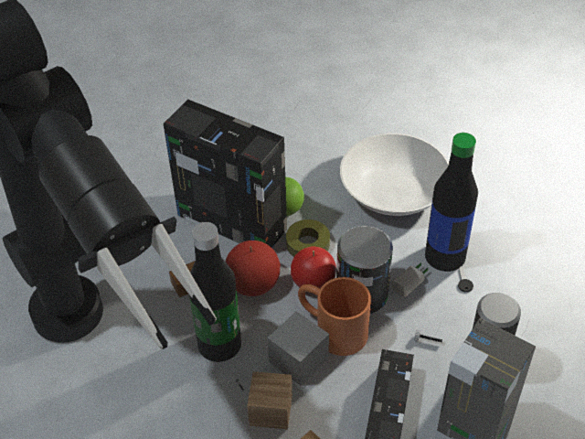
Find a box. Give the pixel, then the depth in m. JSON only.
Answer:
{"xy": [227, 174], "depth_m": 1.277}

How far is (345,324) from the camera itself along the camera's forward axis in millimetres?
1189

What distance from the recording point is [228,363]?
48.75 inches

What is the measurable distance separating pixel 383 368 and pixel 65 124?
0.512m

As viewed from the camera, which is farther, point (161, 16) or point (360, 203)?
point (161, 16)

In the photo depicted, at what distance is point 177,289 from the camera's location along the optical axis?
130.0cm

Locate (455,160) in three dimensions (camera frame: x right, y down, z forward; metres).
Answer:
(0.211, -0.076, 1.197)

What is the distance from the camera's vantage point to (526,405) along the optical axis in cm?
118.8

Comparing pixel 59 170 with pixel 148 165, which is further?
pixel 148 165

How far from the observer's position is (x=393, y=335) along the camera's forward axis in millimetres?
1264

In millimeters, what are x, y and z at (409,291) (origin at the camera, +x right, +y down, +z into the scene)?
(164, 101, 1298)

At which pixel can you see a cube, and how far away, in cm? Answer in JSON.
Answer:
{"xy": [270, 400], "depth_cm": 114.3}

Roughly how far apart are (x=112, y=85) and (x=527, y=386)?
34.63 inches

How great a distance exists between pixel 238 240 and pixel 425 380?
351 mm

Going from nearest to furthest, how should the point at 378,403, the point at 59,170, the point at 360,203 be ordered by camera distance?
the point at 59,170 → the point at 378,403 → the point at 360,203

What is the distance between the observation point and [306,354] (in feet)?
3.866

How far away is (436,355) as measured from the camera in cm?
124.1

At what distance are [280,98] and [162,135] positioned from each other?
0.216m

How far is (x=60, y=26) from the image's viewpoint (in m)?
1.749
